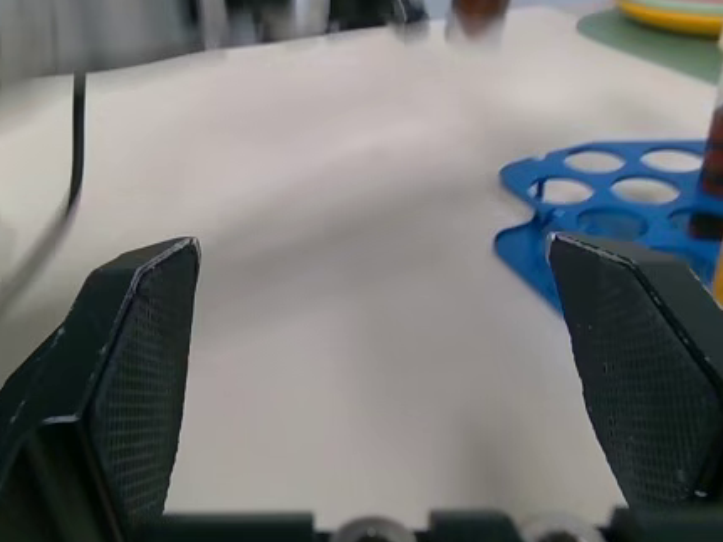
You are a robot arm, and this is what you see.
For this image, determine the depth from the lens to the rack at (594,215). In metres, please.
0.291m

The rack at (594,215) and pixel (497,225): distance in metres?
0.068m

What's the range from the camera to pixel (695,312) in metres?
0.074m

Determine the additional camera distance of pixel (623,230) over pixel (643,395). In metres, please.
0.212m

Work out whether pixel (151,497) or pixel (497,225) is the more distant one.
pixel (497,225)

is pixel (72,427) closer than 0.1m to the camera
yes

